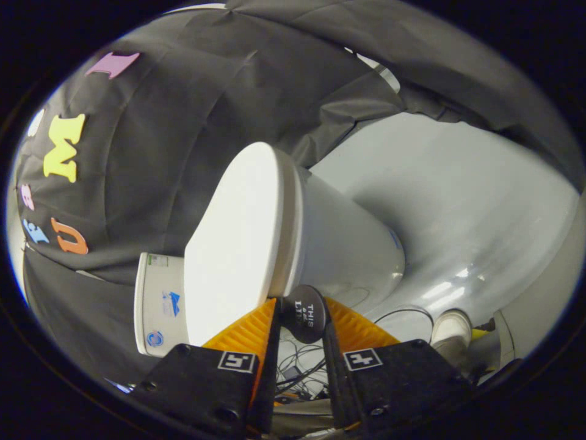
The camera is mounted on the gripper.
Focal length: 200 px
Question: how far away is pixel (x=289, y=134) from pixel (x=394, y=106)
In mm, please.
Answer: Pixel (x=289, y=134) lies at a distance from pixel (x=394, y=106) of about 489 mm.

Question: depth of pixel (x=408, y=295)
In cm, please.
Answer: From the viewpoint of this photo, pixel (x=408, y=295) is 37.9 cm away.

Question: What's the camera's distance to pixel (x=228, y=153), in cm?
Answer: The estimated depth of pixel (x=228, y=153) from the camera is 81.0 cm.

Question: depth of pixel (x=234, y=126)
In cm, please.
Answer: Seen from the camera, pixel (x=234, y=126) lies at a depth of 72.8 cm.

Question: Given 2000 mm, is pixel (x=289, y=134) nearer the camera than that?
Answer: Yes.

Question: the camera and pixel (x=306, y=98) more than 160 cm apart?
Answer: No.

